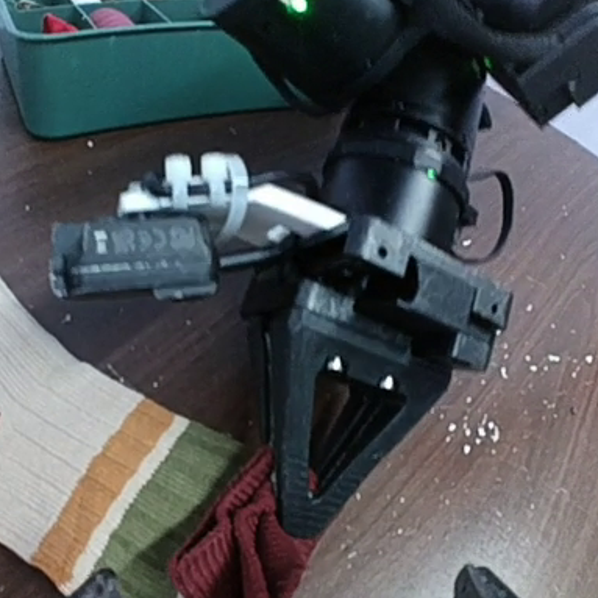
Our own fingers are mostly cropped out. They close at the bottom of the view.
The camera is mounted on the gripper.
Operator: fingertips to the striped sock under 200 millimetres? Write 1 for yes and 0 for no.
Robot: 1
